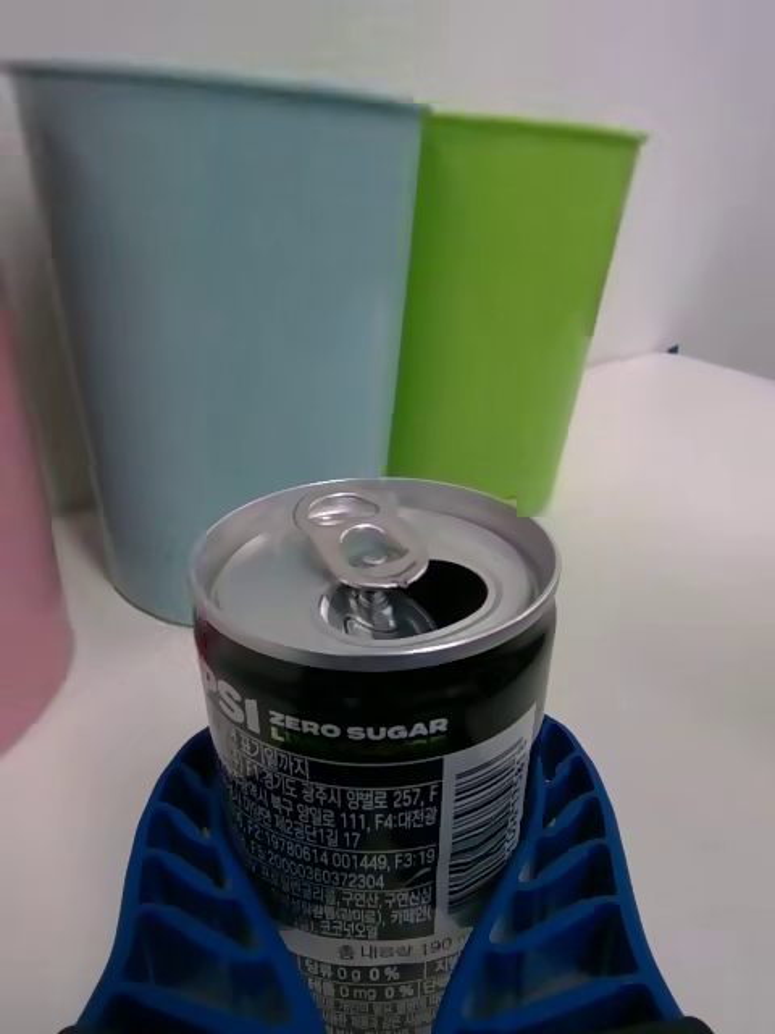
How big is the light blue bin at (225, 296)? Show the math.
Actual span: about 22.2 cm
Edge pixels: (171, 619), (217, 81)
Span in the image = sqrt((217 - 171)^2 + (619 - 81)^2) = 540 px
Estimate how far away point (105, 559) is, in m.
0.353
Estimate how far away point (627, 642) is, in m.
0.319
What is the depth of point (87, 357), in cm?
25.3
